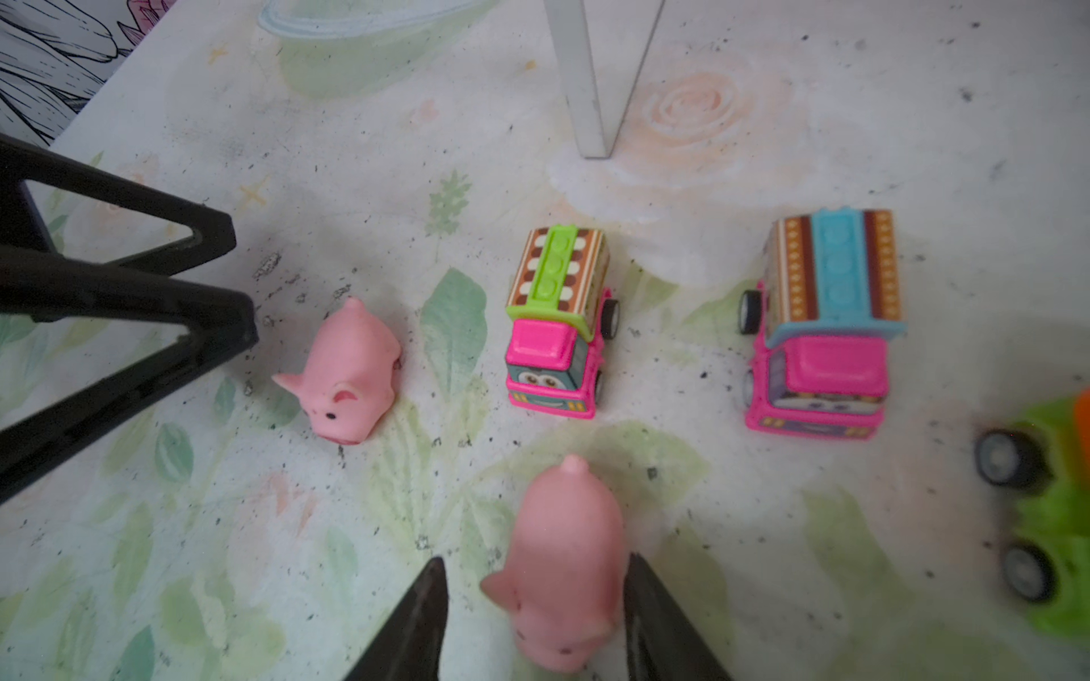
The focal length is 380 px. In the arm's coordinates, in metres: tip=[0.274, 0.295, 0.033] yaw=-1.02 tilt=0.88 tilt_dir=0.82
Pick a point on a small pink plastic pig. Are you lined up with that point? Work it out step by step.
Small pink plastic pig: pixel (342, 389)
Spot straight below the gripper: (530, 578)
Error right in the picture ≈ -0.065 m
Error up in the picture ≈ 0.051 m
Picture right, in the arm's axes = (cos(yaw), sin(yaw)) = (cos(-1.02), sin(-1.02)) = (0.523, -0.852)
Picture up, in the arm's axes = (-sin(yaw), cos(yaw)) = (0.852, 0.523)
Move = error right × picture right + error up × picture up = -0.065 × (0.523, -0.852) + 0.051 × (0.852, 0.523) = (0.009, 0.082) m
Goal = tip + move = (0.274, 0.295) + (0.009, 0.082) = (0.283, 0.377) m
Length of the move = √(0.009² + 0.082²) = 0.082 m
Lined up (within 0.02 m)? 0.082 ≥ 0.02, so no
